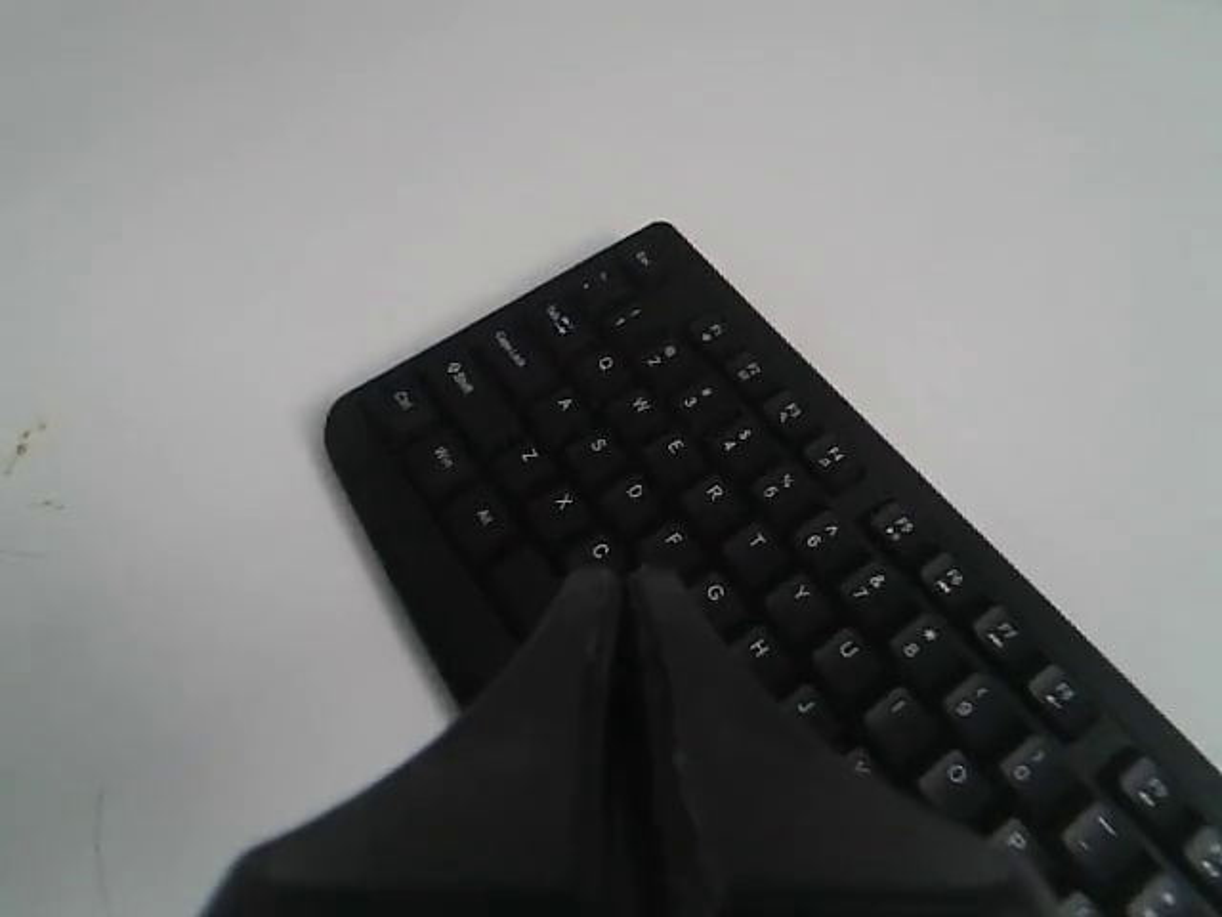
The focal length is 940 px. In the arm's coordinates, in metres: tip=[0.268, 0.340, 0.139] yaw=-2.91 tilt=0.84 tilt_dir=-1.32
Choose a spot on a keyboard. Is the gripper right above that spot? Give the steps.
Keyboard: pixel (625, 419)
Going straight down, the gripper lands at: (611, 809)
Offset right in the image ≈ 0.004 m
Offset up in the image ≈ 0.111 m
Image right, in the arm's axes = (cos(yaw), sin(yaw)) = (cos(-2.91), sin(-2.91)) = (-0.973, -0.230)
Image up, in the arm's axes = (-sin(yaw), cos(yaw)) = (0.230, -0.973)
Move = offset right × image right + offset up × image up = 0.004 × (-0.973, -0.230) + 0.111 × (0.230, -0.973) = (0.022, -0.109) m
Target = tip + move = (0.268, 0.340) + (0.022, -0.109) = (0.290, 0.231) m
Distance to move = √(0.022² + (-0.109)²) = 0.111 m
Lined up (within 0.02 m)? 0.111 ≥ 0.02, so no
